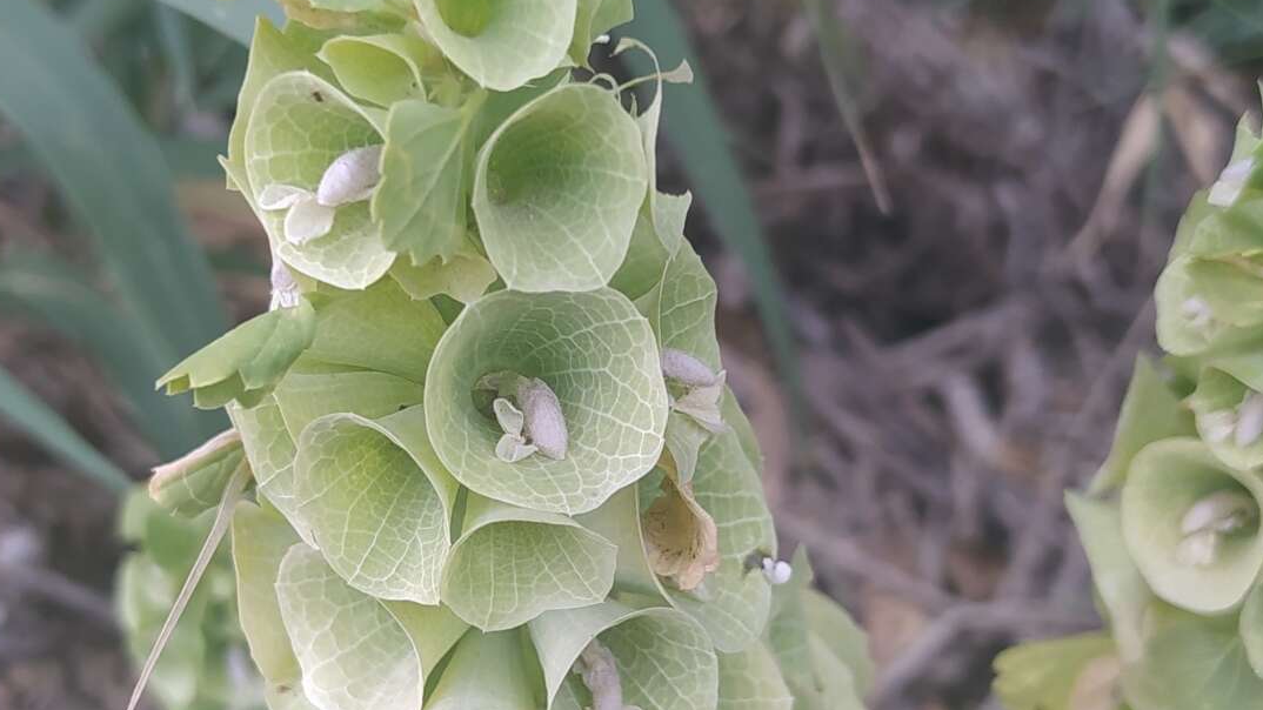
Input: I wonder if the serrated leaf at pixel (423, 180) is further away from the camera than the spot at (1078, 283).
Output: no
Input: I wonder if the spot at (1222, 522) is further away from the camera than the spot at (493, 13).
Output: yes
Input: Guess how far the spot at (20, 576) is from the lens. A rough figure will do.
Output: 58 cm
